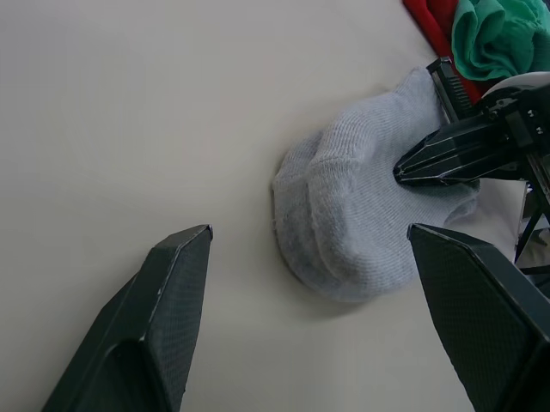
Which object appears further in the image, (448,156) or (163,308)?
(448,156)

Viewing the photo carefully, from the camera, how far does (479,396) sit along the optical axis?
0.067m

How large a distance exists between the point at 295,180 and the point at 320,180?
1.2 centimetres

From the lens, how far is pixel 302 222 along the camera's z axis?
117 mm

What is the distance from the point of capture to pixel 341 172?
0.113m

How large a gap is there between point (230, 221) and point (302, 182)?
0.029 metres

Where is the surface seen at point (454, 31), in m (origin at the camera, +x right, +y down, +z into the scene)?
(0.162, -0.158, 0.301)

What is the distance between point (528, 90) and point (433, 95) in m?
0.049

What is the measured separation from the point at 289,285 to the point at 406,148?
0.334 feet

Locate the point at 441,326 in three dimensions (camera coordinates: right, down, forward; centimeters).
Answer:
(4.0, 2.9, 8.1)

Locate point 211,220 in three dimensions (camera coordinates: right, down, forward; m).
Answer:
(-0.020, 0.005, 0.106)

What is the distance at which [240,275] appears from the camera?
0.348 ft

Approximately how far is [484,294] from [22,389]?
94mm

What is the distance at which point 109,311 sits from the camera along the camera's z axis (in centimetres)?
6.3

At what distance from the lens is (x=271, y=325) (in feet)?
0.351

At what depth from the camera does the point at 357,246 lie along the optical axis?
0.365ft

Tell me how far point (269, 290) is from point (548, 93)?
178mm

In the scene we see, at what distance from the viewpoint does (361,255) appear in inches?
4.34

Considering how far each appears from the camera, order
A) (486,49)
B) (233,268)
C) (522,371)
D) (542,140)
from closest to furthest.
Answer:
(522,371), (233,268), (542,140), (486,49)

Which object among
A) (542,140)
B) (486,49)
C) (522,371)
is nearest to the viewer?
(522,371)

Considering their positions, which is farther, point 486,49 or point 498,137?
point 486,49

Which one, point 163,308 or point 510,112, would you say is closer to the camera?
point 163,308

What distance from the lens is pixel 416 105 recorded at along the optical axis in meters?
0.188
